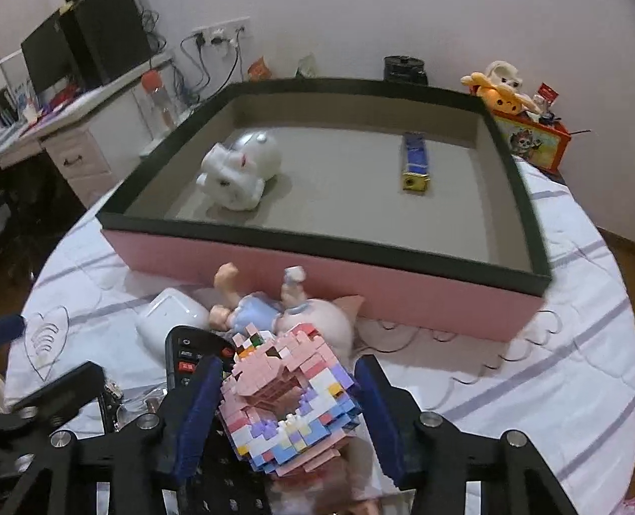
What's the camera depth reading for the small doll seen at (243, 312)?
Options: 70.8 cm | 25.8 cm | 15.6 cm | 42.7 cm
15.6 cm
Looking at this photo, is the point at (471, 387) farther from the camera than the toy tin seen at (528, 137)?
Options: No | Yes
No
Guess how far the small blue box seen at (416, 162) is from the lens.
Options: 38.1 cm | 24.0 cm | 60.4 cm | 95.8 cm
24.0 cm
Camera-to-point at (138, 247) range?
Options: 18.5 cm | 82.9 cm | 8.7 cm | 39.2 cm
18.5 cm
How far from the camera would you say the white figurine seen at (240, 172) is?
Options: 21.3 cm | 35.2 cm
21.3 cm
